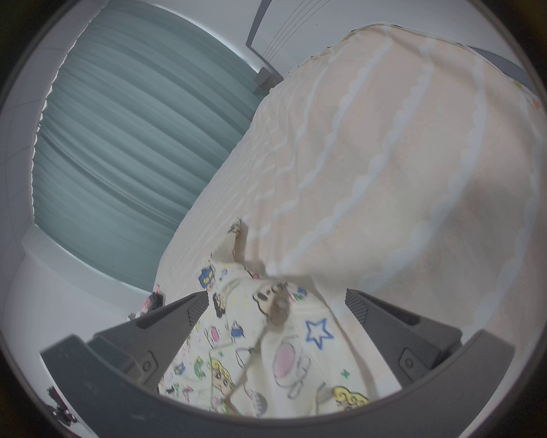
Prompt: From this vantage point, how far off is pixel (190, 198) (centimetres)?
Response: 140.8 centimeters, roughly.

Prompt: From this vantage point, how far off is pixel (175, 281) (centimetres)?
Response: 50.3 centimeters, roughly.

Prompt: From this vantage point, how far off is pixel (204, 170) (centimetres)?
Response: 131.1 centimeters, roughly.

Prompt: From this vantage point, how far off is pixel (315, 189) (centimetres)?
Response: 18.8 centimeters, roughly.

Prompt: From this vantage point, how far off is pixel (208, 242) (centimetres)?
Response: 40.7 centimeters, roughly.

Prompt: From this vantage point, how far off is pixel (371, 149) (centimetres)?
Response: 13.0 centimeters, roughly.

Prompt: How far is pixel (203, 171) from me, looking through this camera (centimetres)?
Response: It's roughly 131.1 centimeters from the lens.

